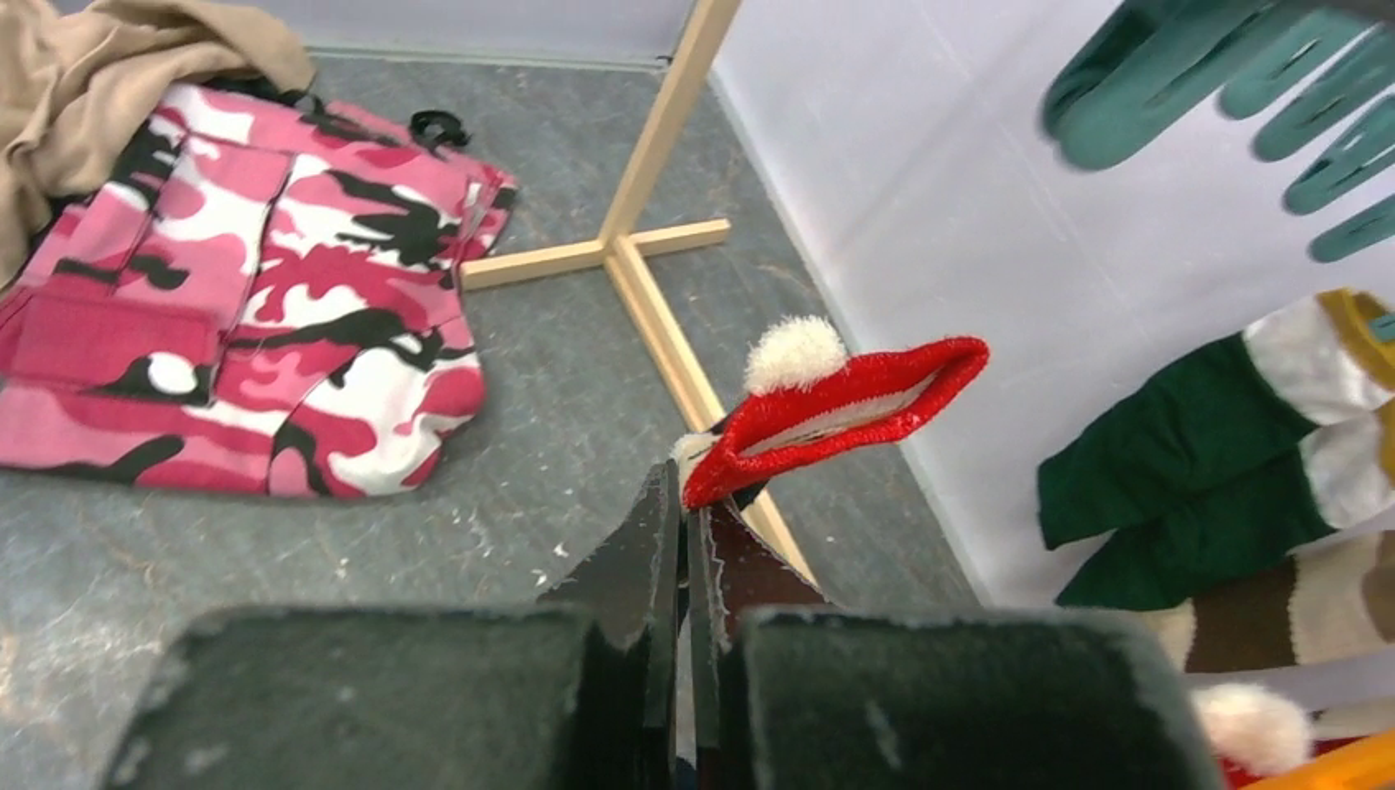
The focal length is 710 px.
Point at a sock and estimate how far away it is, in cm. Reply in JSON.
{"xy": [1223, 412], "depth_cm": 42.1}
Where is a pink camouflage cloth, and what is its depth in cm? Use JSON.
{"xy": [239, 357], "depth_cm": 45.6}
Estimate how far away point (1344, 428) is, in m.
0.380
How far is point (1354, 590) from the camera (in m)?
0.378
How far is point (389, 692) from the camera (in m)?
0.032
